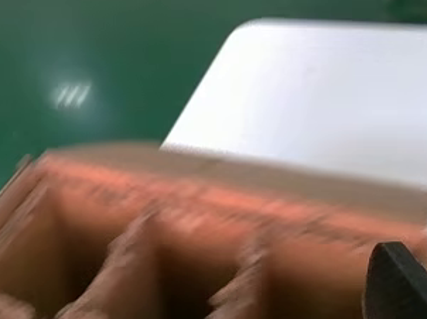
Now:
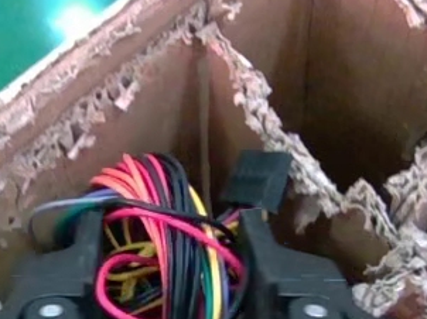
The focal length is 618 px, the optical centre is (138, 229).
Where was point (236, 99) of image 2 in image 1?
out of view
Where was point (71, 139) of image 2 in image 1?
out of view
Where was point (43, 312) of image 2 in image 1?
on the gripper
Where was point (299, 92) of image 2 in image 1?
out of view
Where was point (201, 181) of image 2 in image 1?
out of view
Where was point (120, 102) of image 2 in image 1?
out of view
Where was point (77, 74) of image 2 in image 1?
out of view
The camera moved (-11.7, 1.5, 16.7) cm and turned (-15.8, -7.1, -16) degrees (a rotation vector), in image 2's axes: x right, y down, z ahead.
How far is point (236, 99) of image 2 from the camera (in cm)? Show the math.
Match in image 1: out of view, so can't triangulate
Depth by eye ≈ 19.3 cm
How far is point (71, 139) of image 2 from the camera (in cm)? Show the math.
Match in image 1: out of view, so can't triangulate
Depth by eye ≈ 17.3 cm
